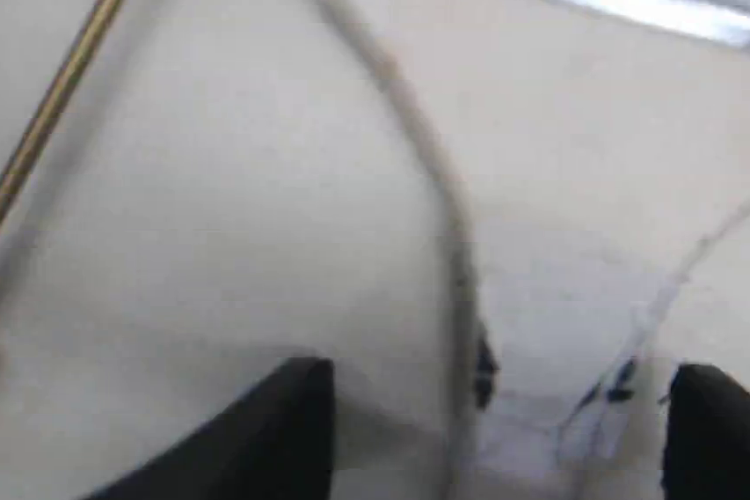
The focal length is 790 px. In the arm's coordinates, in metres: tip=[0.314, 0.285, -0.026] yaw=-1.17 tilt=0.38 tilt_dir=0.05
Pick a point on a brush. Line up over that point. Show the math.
Brush: pixel (558, 318)
Going straight down, the gripper lands at: (498, 413)
Offset right in the image ≈ 0.009 m
Offset up in the image ≈ 0.014 m
Image right, in the arm's axes = (cos(yaw), sin(yaw)) = (cos(-1.17), sin(-1.17)) = (0.390, -0.921)
Image up, in the arm's axes = (-sin(yaw), cos(yaw)) = (0.921, 0.390)
Move = offset right × image right + offset up × image up = 0.009 × (0.390, -0.921) + 0.014 × (0.921, 0.390) = (0.016, -0.003) m
Goal = tip + move = (0.314, 0.285) + (0.016, -0.003) = (0.330, 0.282) m
Length of the move = √(0.016² + (-0.003)²) = 0.016 m
Lined up to begin with (within 0.02 m)? 0.016 < 0.02, so yes
